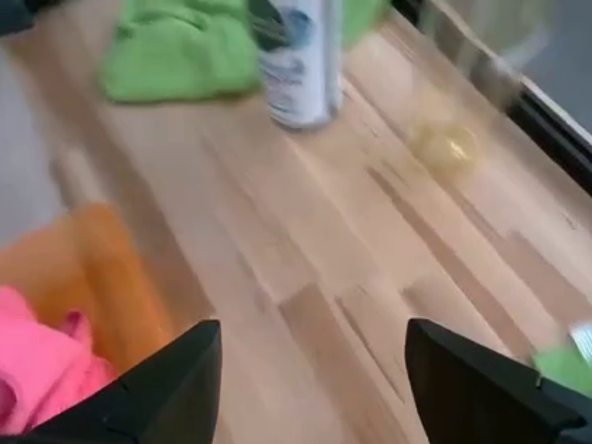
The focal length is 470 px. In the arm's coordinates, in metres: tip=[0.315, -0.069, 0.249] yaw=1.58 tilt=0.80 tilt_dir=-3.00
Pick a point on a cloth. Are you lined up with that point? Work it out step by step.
Cloth: at (0, 371)
Where the gripper would land if lowered straight down: (336, 430)
Offset right in the image ≈ -0.209 m
Offset up in the image ≈ 0.029 m
Image right, in the arm's axes = (cos(yaw), sin(yaw)) = (cos(1.58), sin(1.58)) = (-0.009, 1.000)
Image up, in the arm's axes = (-sin(yaw), cos(yaw)) = (-1.000, -0.009)
Move = offset right · image right + offset up · image up = -0.209 · (-0.009, 1.000) + 0.029 · (-1.000, -0.009) = (-0.027, -0.209) m
Goal = tip + move = (0.315, -0.069) + (-0.027, -0.209) = (0.288, -0.278) m
Length of the move = √((-0.027)² + (-0.209)²) = 0.211 m
Lined up (within 0.02 m)? 0.211 ≥ 0.02, so no
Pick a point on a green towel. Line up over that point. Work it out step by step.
Green towel: at (178, 58)
Where the gripper would land if lowered straight down: (336, 430)
Offset right in the image ≈ -0.142 m
Offset up in the image ≈ 0.359 m
Image right, in the arm's axes = (cos(yaw), sin(yaw)) = (cos(1.58), sin(1.58)) = (-0.009, 1.000)
Image up, in the arm's axes = (-sin(yaw), cos(yaw)) = (-1.000, -0.009)
Move = offset right · image right + offset up · image up = -0.142 · (-0.009, 1.000) + 0.359 · (-1.000, -0.009) = (-0.358, -0.145) m
Goal = tip + move = (0.315, -0.069) + (-0.358, -0.145) = (-0.043, -0.214) m
Length of the move = √((-0.358)² + (-0.145)²) = 0.386 m
Lined up to begin with (within 0.02 m)? 0.386 ≥ 0.02, so no
